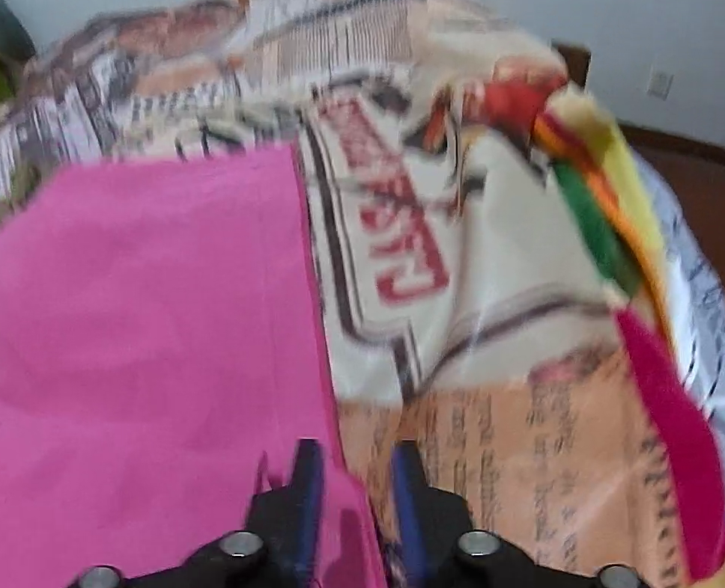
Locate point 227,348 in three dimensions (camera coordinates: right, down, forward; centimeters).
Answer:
(-6.3, 2.5, 20.9)

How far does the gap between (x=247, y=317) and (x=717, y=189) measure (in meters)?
1.768

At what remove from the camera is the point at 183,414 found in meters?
0.187

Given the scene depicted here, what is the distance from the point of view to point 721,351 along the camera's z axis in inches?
8.55

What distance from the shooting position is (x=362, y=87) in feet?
1.324

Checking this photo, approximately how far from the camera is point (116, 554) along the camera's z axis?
0.131 m

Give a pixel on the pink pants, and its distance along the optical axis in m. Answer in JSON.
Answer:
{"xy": [127, 334], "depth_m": 0.201}

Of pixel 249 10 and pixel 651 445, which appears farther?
pixel 249 10

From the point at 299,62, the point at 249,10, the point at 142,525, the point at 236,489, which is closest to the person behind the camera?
the point at 142,525

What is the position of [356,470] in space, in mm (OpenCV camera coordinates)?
(-3, 80, 200)

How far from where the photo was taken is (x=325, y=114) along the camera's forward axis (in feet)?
1.265

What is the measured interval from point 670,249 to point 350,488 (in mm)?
254

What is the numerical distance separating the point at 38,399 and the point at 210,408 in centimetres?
9.0

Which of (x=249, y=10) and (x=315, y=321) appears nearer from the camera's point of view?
(x=315, y=321)

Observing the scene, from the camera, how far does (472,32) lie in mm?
391

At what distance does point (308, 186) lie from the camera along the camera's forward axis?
27.0 cm

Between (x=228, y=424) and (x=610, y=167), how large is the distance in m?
0.314

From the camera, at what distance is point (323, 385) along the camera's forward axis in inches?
8.41
